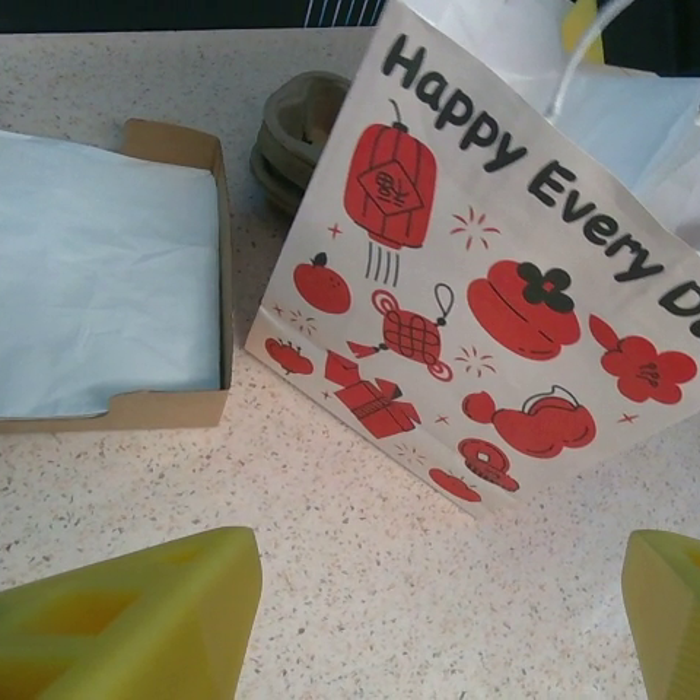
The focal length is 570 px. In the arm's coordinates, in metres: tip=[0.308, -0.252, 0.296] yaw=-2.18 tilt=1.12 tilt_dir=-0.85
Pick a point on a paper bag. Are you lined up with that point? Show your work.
Paper bag: at (477, 298)
Where the gripper would land if lowered straight down: (218, 672)
Gap right in the image ≈ 0.064 m
Gap up in the image ≈ 0.146 m
Image right, in the arm's axes = (cos(yaw), sin(yaw)) = (cos(-2.18), sin(-2.18)) = (-0.572, -0.820)
Image up, in the arm's axes = (-sin(yaw), cos(yaw)) = (0.820, -0.572)
Move = gap right × image right + gap up × image up = 0.064 × (-0.572, -0.820) + 0.146 × (0.820, -0.572) = (0.083, -0.136) m
Target = tip + move = (0.308, -0.252) + (0.083, -0.136) = (0.391, -0.388) m
Length of the move = √(0.083² + (-0.136)²) = 0.159 m
Lined up (within 0.02 m)? 0.159 ≥ 0.02, so no
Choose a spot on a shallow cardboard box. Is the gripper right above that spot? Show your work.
Shallow cardboard box: at (156, 142)
Where the gripper would land if lowered straight down: (218, 672)
Gap right in the image ≈ -0.119 m
Gap up in the image ≈ 0.328 m
Image right, in the arm's axes = (cos(yaw), sin(yaw)) = (cos(-2.18), sin(-2.18)) = (-0.572, -0.820)
Image up, in the arm's axes = (-sin(yaw), cos(yaw)) = (0.820, -0.572)
Move = gap right × image right + gap up × image up = -0.119 × (-0.572, -0.820) + 0.328 × (0.820, -0.572) = (0.337, -0.090) m
Target = tip + move = (0.308, -0.252) + (0.337, -0.090) = (0.645, -0.342) m
Length of the move = √(0.337² + (-0.090)²) = 0.349 m
Lined up (within 0.02 m)? 0.349 ≥ 0.02, so no
